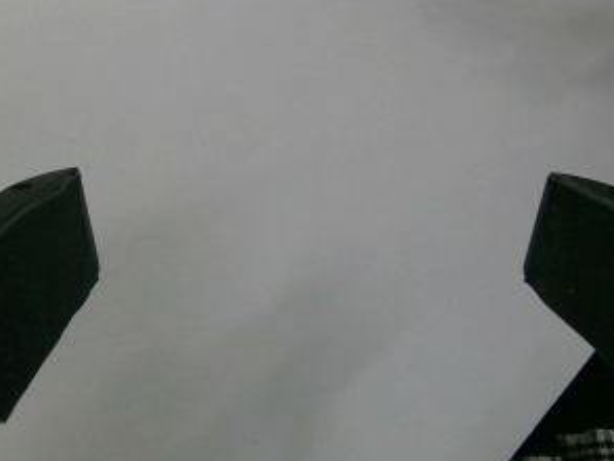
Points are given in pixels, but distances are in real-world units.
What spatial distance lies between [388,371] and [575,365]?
0.082m

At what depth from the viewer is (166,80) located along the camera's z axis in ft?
0.858

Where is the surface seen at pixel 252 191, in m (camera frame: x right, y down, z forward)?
(-0.027, -0.019, 0.222)

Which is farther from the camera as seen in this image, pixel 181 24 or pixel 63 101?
pixel 181 24

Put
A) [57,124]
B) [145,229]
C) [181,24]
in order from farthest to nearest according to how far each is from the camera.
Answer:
1. [181,24]
2. [57,124]
3. [145,229]

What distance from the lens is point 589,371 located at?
199mm

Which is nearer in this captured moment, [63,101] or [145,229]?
[145,229]

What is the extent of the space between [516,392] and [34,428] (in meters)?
0.178

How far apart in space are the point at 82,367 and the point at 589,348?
0.208m

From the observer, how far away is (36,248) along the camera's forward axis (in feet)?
0.231

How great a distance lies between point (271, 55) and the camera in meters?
0.291

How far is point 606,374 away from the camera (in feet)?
0.664

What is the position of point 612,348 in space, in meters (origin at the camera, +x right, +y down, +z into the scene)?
(0.051, 0.020, 0.078)

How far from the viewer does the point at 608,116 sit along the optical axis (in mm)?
305

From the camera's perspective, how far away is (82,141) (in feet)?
0.737

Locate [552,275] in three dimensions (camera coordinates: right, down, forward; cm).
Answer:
(4.8, 0.9, 9.1)

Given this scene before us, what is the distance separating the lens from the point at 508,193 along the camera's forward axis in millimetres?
249

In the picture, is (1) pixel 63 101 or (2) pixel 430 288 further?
(1) pixel 63 101

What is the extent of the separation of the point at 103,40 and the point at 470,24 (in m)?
0.263

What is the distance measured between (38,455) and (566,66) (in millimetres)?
386

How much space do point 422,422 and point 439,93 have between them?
204mm

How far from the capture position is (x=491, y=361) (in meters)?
0.190

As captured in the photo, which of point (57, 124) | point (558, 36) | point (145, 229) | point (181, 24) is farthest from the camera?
point (558, 36)
